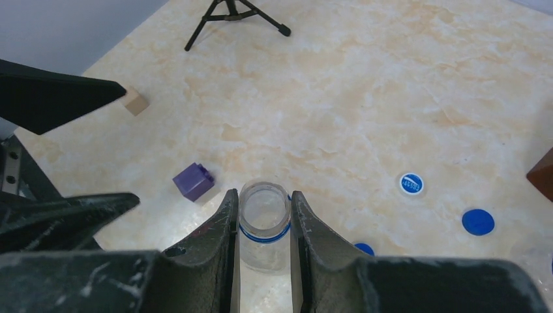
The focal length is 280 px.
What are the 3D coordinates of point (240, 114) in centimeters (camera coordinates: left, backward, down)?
(5.6, -44.2, -6.9)

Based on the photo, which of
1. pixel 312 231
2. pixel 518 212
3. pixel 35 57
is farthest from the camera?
pixel 35 57

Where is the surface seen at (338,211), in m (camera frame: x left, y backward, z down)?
(-0.080, -0.364, 0.069)

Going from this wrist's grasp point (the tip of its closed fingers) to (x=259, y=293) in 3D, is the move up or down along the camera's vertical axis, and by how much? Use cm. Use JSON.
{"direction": "down", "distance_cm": 14.3}

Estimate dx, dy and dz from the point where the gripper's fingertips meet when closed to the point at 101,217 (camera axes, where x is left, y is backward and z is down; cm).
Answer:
(9.2, -0.5, 1.2)

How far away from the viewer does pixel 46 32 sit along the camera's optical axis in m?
0.497

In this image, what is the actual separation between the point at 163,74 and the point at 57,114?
12.72 inches

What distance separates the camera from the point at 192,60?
19.68 inches

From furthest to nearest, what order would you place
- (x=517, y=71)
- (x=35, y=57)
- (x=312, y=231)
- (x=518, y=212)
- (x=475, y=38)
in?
(x=35, y=57) → (x=475, y=38) → (x=517, y=71) → (x=518, y=212) → (x=312, y=231)

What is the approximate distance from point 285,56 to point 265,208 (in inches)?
15.27

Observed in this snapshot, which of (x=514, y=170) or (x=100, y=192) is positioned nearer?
(x=514, y=170)

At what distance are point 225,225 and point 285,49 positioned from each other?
1.440ft

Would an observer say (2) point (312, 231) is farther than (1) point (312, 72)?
No

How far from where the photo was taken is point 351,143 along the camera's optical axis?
0.398 metres

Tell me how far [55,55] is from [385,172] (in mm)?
623

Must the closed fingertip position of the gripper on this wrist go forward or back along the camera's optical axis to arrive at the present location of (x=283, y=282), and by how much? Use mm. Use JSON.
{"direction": "forward", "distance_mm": 192}

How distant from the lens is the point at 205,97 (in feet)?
1.525

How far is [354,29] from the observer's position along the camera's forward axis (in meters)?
0.476

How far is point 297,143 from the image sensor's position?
40.9 cm

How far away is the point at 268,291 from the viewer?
340 mm

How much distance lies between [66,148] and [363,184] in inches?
18.77

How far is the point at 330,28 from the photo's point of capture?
48.4 cm

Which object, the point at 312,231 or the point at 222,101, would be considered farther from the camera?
the point at 222,101

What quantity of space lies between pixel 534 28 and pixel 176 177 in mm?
578

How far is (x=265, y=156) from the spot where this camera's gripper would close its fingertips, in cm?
26.1

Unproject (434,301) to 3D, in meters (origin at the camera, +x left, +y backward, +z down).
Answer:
(-0.017, -0.031, 0.016)

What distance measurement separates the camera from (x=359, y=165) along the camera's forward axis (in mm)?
384
